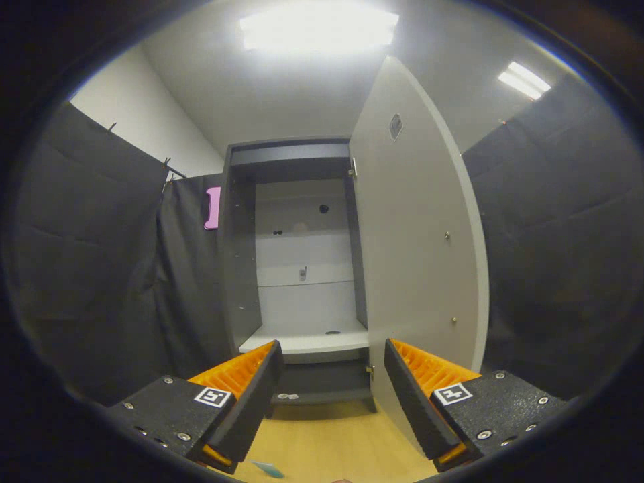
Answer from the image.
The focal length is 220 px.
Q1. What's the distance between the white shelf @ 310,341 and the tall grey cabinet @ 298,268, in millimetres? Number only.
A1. 304

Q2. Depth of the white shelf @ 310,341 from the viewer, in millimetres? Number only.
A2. 512

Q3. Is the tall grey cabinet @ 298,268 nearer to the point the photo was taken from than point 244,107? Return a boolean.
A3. true

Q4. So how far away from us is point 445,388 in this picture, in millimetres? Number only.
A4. 61

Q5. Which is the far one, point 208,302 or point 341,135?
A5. point 208,302

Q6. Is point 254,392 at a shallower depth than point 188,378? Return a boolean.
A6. true

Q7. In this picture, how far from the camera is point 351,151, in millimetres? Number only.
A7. 542

